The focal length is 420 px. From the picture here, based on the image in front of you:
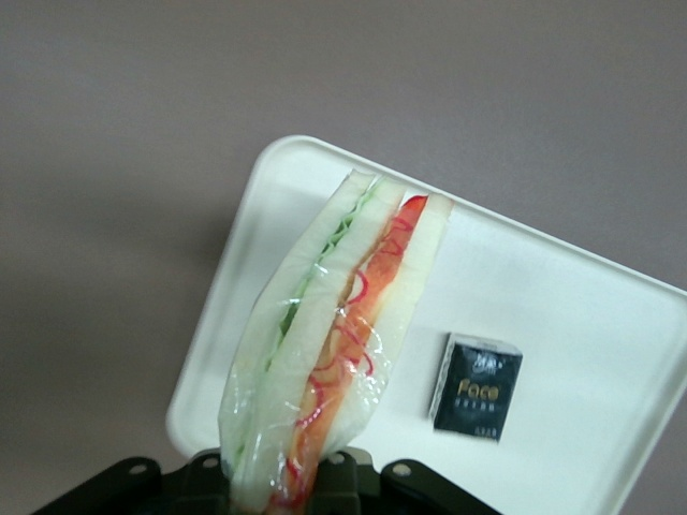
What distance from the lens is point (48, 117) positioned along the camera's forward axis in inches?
11.77

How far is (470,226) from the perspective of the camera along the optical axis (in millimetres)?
316

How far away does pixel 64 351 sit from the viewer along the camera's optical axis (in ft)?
1.054

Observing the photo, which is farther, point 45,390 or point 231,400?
point 45,390

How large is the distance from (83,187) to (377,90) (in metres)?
0.228

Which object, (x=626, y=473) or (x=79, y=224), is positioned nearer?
(x=79, y=224)

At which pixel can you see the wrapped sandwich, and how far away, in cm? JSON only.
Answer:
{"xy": [339, 333], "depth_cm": 11.9}

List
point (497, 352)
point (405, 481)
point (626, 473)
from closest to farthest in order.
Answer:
point (405, 481)
point (497, 352)
point (626, 473)

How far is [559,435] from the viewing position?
0.339 metres

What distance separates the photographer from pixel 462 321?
32.4 cm

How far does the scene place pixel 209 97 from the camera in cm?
30.0

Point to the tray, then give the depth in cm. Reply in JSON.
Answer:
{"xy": [558, 322], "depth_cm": 32.7}

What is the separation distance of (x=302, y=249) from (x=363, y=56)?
220 mm

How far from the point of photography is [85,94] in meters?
0.298

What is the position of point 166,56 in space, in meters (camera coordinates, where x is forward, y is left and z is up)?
(0.296, 0.129, 0.148)

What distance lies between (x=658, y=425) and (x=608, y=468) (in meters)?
0.054

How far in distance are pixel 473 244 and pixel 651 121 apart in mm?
160

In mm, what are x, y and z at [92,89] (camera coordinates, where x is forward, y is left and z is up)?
(297, 182, 125)

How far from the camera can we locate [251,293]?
0.317 m
